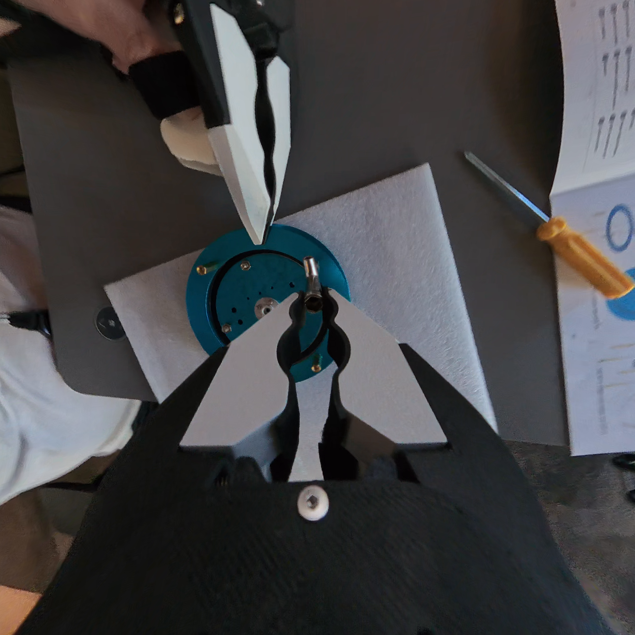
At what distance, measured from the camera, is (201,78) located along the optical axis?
0.115m

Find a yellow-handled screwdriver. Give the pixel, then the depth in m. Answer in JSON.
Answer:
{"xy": [580, 261], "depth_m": 0.180}

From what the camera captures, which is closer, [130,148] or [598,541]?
[130,148]

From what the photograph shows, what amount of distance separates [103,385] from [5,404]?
8.1 centimetres

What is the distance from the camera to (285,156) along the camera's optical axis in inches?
6.67

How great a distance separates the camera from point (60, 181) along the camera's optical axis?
0.731 feet

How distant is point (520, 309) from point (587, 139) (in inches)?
4.49

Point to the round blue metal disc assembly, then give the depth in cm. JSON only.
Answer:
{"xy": [240, 292], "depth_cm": 19.8}

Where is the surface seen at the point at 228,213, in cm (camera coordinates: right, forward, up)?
(-7.2, 21.4, 8.3)

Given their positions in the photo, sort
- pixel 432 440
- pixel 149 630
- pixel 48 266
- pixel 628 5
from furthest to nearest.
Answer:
pixel 48 266 → pixel 628 5 → pixel 432 440 → pixel 149 630

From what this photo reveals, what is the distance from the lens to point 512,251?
0.649 ft

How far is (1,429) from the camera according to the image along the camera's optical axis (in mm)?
246

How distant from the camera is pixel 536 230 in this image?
0.192 metres

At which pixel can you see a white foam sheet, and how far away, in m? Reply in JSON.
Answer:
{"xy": [395, 240], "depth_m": 0.202}

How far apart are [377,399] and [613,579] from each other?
1.749 meters

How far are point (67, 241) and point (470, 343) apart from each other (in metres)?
0.352

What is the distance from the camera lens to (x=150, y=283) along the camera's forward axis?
231mm

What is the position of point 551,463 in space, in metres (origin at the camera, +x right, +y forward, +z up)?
(0.837, 0.951, -0.523)

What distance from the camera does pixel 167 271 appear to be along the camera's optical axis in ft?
0.744

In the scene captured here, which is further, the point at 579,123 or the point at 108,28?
the point at 579,123
